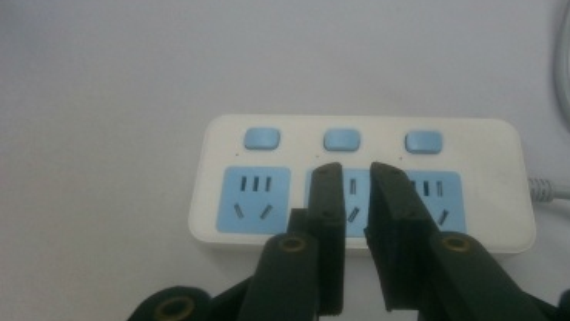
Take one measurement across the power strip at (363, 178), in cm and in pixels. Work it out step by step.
Real size ≈ 7.0 cm
Endpoints: (362, 250), (364, 116)
Size in pixels = √((364 − 362)² + (250 − 116)²) = 134 px
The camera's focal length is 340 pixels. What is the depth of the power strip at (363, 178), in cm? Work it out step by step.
Distance from the camera = focal length × real size ÷ size in pixels = 340 × 7.0 ÷ 134 = 17.8 cm
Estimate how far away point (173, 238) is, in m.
0.19
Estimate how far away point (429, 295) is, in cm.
7.1
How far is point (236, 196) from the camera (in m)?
0.17
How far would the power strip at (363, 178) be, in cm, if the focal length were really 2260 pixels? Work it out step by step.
Distance from the camera = focal length × real size ÷ size in pixels = 2260 × 7.0 ÷ 134 = 118.1 cm
